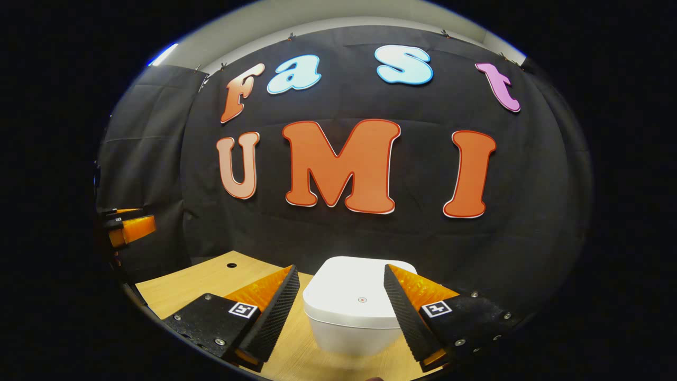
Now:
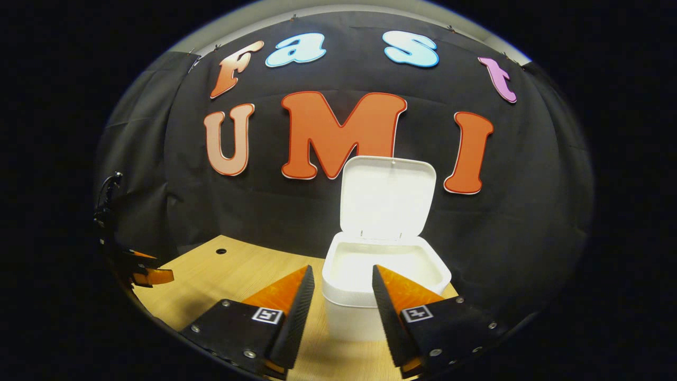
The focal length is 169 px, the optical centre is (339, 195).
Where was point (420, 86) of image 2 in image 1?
[414, 107]
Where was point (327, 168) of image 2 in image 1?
[326, 197]
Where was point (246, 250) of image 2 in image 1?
[255, 265]
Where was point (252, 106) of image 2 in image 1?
[257, 134]
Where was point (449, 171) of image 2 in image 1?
[448, 196]
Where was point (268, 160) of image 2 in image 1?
[274, 186]
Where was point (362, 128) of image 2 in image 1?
[356, 158]
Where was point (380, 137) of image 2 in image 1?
[374, 166]
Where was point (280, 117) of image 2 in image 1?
[282, 146]
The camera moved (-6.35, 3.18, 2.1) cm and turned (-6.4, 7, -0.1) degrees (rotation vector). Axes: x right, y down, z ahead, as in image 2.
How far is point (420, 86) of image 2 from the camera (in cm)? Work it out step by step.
Same point in image 1: (414, 107)
Lens distortion: too large to triangulate
Depth by eye ≈ 34.2 cm
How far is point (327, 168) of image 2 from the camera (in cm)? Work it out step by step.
Same point in image 1: (326, 197)
Lens distortion: small
Corrected for the turn = (326, 197) rotated by (6.4, -7, 0.1) degrees = (305, 178)
Shift in x = 305 − 327 = -22 px
Pixels from centre = 305 − 339 = -34 px
Depth = (focal length × move right − pixels from centre × move ahead) / shift = (169 × (-6.35) − (-34) × 2.1) / (-22) = (-1073.15 − (-71.4)) / (-22) = -1001.75 / (-22) = 45.5 cm
